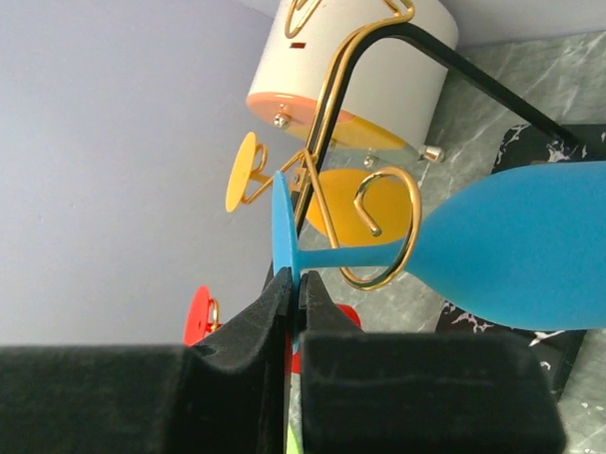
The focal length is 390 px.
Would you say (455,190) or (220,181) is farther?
(220,181)

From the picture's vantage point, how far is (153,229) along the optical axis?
0.73 meters

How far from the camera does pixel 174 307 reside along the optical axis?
2.601ft

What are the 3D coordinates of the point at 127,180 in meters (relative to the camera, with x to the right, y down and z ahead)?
(-0.307, -0.082, 0.694)

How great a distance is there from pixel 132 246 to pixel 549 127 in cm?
67.0

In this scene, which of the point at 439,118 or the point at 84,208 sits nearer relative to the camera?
the point at 439,118

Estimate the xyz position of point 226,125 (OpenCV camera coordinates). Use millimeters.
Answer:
(-143, -189, 735)

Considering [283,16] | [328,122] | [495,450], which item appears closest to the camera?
[495,450]

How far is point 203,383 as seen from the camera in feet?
0.13

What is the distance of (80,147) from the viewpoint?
0.65 m

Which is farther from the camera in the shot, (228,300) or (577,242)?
(228,300)

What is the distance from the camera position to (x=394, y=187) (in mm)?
404

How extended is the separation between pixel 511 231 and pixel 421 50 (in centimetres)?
18.4

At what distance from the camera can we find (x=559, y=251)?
0.14m

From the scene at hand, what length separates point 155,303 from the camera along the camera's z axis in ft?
2.54

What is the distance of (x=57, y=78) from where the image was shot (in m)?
0.61

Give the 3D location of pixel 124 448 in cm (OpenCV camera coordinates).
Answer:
(-1.4, 1.7, 3.0)

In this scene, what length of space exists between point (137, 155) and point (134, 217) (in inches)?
4.37

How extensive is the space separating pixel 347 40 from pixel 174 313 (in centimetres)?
67.9

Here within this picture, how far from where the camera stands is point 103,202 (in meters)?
0.69

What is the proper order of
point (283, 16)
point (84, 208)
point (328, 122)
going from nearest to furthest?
point (328, 122) → point (283, 16) → point (84, 208)

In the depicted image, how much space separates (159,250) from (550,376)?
0.65m

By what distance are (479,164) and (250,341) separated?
0.47 m
